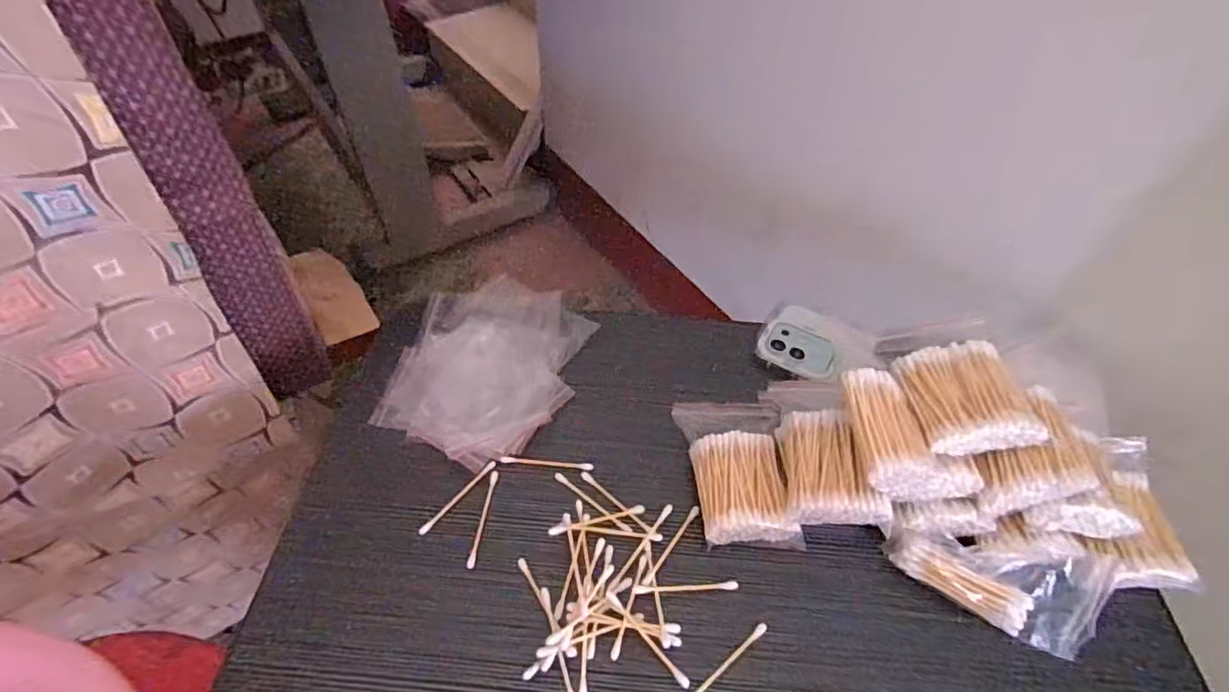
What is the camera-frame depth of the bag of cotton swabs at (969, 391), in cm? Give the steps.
Edge pixels: (891, 364), (1049, 439)
Physical size across the view ≈ 11.5 cm
Size in the image = √((1049 - 891)² + (439 - 364)²) = 175 px
Focal length ≈ 570 px
Distance = focal length · physical size / size in the image = 570 · 11.5 / 175 = 37.5 cm
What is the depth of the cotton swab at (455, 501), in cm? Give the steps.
Edge pixels: (420, 535), (496, 463)
Physical size across the view ≈ 7.6 cm
Size in the image = √((496 - 420)² + (535 - 463)²) = 105 px
Distance = focal length · physical size / size in the image = 570 · 7.6 / 105 = 41.3 cm
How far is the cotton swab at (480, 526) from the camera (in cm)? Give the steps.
Edge pixels: (495, 470), (470, 569)
Physical size across the view ≈ 7.3 cm
Size in the image = √((495 - 470)² + (569 - 470)²) = 102 px
Distance = focal length · physical size / size in the image = 570 · 7.3 / 102 = 40.8 cm
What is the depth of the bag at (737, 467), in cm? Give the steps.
Edge pixels: (674, 404), (804, 549)
Physical size across the view ≈ 14.0 cm
Size in the image = √((804 - 674)² + (549 - 404)²) = 195 px
Distance = focal length · physical size / size in the image = 570 · 14.0 / 195 = 40.9 cm
